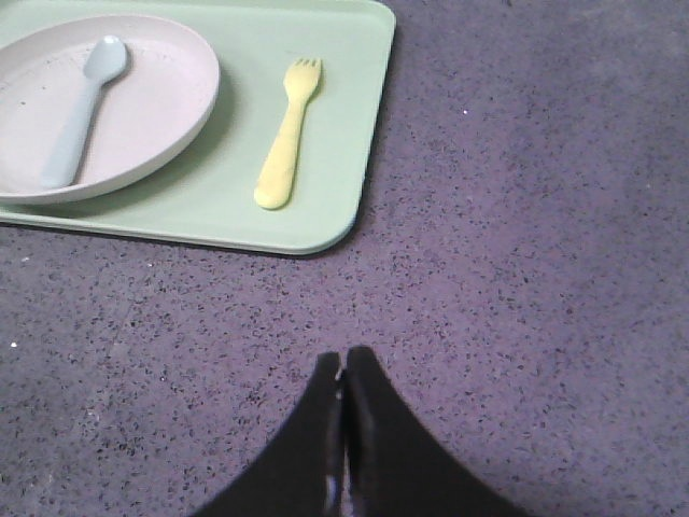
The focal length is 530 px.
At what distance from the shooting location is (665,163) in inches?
13.48

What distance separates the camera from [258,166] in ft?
1.176

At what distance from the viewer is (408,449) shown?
7.5cm

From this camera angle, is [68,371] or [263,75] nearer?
[68,371]

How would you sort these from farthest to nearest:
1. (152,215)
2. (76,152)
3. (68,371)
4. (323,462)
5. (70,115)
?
(70,115)
(76,152)
(152,215)
(68,371)
(323,462)

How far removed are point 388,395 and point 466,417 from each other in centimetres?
17.5

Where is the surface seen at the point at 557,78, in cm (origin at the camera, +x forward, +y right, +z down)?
(40.2, 16.3, -12.6)

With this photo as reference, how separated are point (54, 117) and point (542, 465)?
0.390m

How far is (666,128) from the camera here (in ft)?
1.187

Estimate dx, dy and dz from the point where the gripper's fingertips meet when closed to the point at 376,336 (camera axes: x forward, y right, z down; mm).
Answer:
(162, 15, 16)

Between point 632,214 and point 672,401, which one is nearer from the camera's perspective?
point 672,401

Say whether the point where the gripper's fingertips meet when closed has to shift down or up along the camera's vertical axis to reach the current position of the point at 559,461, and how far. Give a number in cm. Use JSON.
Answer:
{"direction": "down", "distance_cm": 6.3}

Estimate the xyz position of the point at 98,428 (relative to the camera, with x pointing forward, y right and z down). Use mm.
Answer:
(258, -117, 88)

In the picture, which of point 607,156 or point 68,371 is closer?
point 68,371

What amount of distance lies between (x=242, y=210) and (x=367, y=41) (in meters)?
0.200

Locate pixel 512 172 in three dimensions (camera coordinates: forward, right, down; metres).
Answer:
(0.345, 0.111, -0.047)

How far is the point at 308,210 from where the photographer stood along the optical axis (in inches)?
13.01

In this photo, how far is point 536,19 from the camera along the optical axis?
0.452 meters

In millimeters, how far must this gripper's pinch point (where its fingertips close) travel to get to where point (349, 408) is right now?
28

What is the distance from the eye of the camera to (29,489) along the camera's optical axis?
0.241 meters

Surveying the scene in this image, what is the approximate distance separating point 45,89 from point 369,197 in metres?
0.275

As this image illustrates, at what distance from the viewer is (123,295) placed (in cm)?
30.3

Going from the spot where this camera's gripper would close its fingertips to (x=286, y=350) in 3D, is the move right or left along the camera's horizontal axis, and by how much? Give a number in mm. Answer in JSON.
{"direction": "left", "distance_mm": 31}

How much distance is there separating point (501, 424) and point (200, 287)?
17.5 cm

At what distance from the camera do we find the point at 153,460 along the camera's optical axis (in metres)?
0.246

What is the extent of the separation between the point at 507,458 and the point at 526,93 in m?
0.267

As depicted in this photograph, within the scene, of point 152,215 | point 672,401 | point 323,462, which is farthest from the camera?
point 152,215
